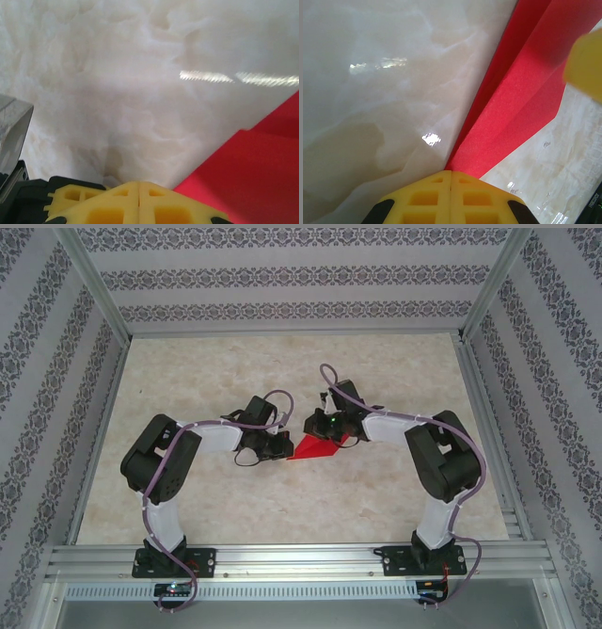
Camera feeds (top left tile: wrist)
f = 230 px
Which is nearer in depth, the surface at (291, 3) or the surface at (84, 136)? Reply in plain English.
Going with the surface at (291, 3).
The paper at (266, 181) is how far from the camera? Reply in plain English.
It's roughly 9.3cm from the lens.
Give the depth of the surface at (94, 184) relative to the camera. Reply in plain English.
Roughly 15.7cm.
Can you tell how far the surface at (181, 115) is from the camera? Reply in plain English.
12.2cm from the camera.
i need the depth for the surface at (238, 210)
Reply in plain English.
Roughly 10.3cm from the viewpoint.
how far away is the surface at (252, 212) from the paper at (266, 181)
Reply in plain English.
They're about 1.6cm apart.
